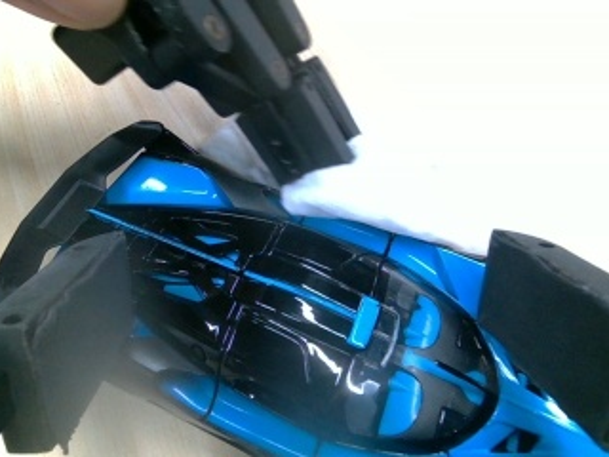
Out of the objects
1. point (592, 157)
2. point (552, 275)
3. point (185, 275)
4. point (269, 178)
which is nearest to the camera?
point (552, 275)

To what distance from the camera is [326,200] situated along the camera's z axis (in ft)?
0.366

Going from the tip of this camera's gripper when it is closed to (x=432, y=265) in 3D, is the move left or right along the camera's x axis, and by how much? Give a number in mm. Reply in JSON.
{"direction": "right", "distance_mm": 33}

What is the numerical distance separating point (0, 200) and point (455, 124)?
0.575ft

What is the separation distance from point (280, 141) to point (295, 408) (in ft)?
0.215

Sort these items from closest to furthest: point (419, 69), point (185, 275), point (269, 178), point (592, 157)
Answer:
point (185, 275) → point (269, 178) → point (592, 157) → point (419, 69)

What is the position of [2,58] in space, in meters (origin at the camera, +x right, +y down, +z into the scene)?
(-0.146, -0.083, 0.187)

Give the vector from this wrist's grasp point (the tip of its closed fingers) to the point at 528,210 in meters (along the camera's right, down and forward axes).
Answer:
(0.076, -0.012, 0.033)

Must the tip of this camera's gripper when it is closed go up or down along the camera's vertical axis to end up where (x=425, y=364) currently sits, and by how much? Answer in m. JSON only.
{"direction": "down", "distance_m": 0.024}

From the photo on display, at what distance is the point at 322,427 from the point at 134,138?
3.58 inches

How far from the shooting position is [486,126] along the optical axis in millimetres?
166

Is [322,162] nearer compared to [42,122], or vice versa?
[322,162]

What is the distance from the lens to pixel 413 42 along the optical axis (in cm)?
19.2

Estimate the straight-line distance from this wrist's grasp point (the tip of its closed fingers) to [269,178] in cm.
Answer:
2.4

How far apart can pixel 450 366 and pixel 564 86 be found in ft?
0.466

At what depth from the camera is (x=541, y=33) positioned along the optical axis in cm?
19.6

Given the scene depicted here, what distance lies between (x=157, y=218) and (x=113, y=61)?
42mm

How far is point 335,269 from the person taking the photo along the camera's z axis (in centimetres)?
9.6

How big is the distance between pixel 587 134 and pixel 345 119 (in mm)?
103

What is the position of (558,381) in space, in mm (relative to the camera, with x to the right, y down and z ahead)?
(41, 25, 70)

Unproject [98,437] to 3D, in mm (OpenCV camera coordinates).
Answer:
(-55, 56, 105)

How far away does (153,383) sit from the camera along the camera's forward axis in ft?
0.297

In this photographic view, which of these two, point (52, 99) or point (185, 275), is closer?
point (185, 275)

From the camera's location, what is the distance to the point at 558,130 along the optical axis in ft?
0.541

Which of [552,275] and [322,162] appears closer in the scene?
[552,275]

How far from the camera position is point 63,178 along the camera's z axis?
0.110 meters

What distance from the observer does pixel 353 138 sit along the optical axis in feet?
0.409
